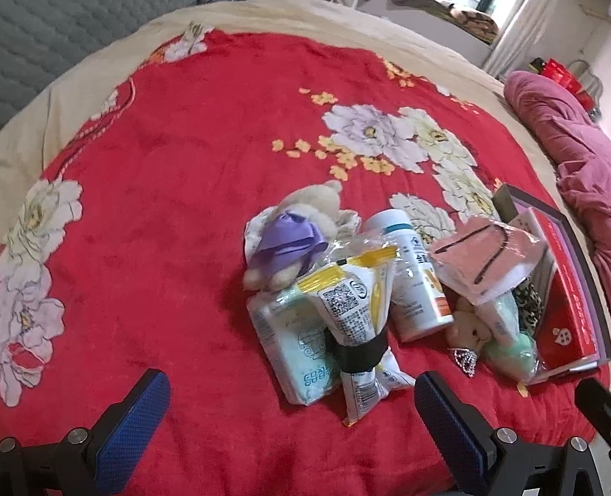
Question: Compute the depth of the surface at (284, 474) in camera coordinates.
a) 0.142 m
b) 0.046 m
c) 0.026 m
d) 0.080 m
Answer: a)

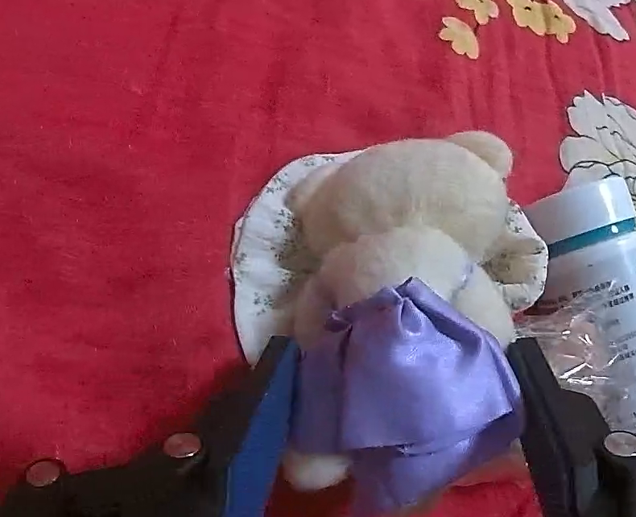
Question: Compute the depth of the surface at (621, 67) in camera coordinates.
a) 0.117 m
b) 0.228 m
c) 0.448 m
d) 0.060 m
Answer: b)

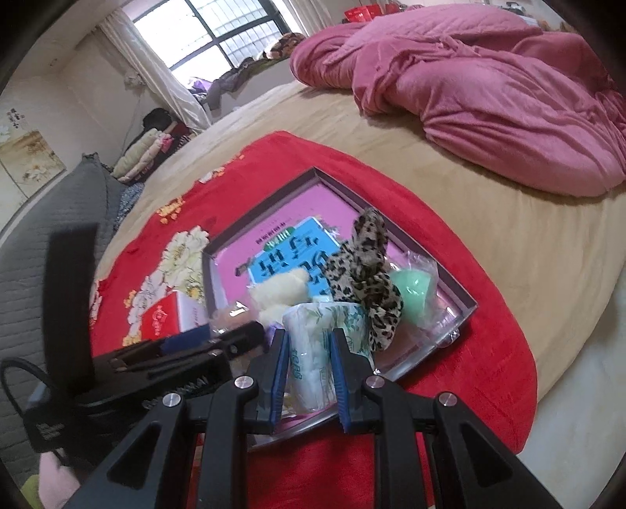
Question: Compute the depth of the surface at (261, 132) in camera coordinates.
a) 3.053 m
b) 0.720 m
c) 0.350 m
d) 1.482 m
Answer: b)

